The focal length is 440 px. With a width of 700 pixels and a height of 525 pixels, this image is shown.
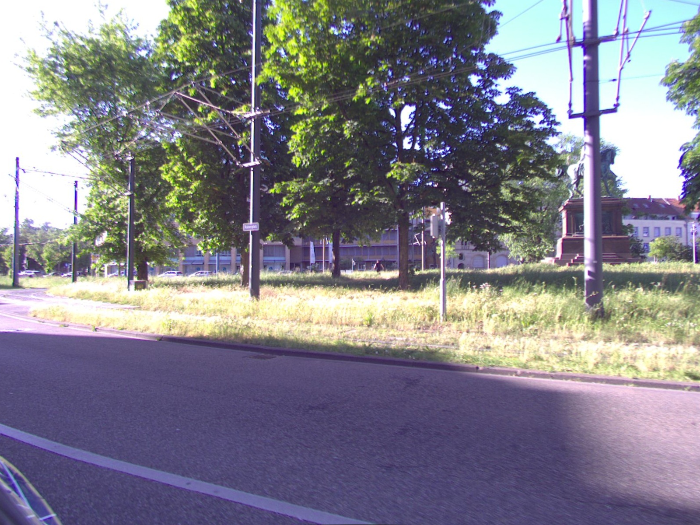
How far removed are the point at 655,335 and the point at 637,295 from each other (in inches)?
94.4

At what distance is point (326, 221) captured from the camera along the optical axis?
17.2m

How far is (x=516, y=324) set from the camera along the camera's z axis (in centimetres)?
1044

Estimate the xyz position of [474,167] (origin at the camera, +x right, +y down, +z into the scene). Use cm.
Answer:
(449, -332, 1561)

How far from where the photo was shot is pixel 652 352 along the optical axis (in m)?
7.45

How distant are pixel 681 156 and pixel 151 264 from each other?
98.1 ft

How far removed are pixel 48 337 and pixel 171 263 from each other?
1979 cm

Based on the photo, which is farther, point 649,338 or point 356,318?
point 356,318

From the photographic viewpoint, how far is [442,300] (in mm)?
12567

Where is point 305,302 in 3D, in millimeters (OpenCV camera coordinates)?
(-1380, 1218, 13562)

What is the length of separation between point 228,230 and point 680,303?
59.8 feet

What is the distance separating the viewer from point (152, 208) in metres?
29.1

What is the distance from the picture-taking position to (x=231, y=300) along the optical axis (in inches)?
634

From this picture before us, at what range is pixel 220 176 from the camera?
72.5ft

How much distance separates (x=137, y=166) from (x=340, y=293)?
16352 mm

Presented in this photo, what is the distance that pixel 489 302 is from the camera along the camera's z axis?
11.7 m

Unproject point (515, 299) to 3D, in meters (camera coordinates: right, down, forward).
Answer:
(4.80, 1.03, 12.57)

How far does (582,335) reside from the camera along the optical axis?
9.29 metres

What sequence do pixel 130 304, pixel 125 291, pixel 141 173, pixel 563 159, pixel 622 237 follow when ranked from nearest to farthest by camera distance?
pixel 563 159
pixel 130 304
pixel 125 291
pixel 141 173
pixel 622 237

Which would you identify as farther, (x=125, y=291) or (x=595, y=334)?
(x=125, y=291)

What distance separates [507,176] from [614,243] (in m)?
26.5

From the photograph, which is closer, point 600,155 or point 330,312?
point 600,155

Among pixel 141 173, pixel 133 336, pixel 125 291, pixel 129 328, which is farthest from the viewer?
pixel 141 173
